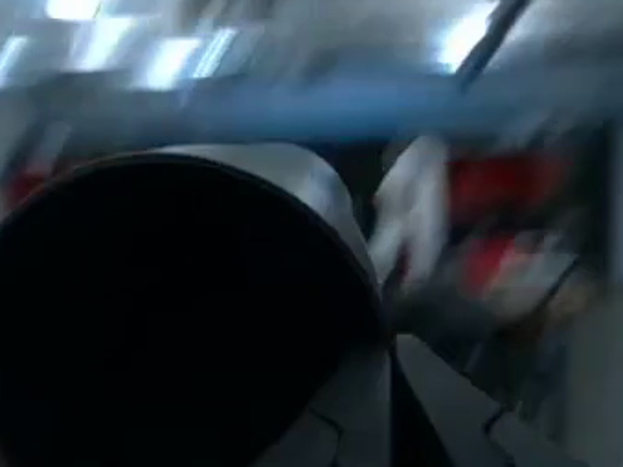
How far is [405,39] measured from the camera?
4.269 metres

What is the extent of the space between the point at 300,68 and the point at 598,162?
7.486 feet

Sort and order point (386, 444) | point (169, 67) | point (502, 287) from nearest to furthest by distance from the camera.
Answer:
point (386, 444)
point (502, 287)
point (169, 67)

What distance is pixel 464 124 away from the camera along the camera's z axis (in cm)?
447.8

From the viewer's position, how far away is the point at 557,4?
4122 millimetres

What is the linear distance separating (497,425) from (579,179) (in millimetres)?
4662

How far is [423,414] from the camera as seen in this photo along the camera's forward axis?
0.242 feet

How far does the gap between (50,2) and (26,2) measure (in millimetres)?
138

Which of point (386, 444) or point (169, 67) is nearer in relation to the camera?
point (386, 444)

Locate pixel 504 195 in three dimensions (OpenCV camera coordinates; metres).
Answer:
(1.383, -0.265, 4.196)

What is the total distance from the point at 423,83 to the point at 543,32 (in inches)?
35.49

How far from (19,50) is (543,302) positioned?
348.7cm

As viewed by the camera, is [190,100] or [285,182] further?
[190,100]

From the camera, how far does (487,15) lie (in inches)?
164.39

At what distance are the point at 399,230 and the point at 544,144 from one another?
235.6 cm

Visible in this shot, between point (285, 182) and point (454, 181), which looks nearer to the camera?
point (285, 182)

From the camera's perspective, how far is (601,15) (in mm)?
4117

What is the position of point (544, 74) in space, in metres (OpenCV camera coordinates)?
(1.703, -1.152, 4.293)

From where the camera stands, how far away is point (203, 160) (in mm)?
102

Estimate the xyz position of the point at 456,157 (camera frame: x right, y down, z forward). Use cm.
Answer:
(109.5, -56.6, 444.0)

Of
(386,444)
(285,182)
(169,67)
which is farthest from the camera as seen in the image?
(169,67)

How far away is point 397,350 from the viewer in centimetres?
9.6

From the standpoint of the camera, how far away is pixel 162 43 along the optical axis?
4.103 meters
